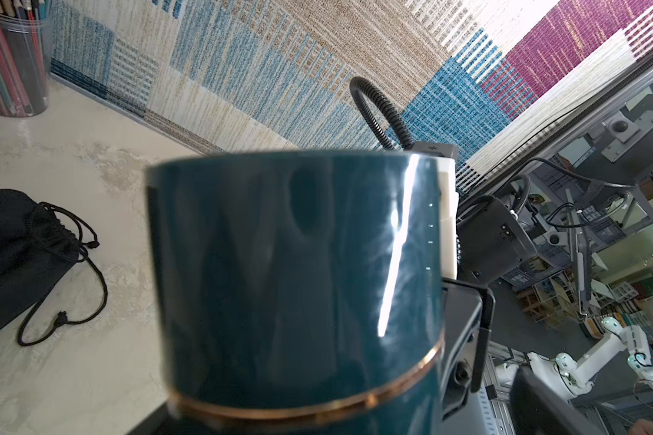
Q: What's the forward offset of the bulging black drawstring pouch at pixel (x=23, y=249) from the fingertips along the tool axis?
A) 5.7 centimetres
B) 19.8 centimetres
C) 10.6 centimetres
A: B
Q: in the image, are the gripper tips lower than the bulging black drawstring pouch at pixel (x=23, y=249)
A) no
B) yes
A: B
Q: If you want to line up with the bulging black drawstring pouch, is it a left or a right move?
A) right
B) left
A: B
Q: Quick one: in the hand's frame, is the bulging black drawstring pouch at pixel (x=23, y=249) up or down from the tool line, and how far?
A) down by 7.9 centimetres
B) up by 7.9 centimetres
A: A
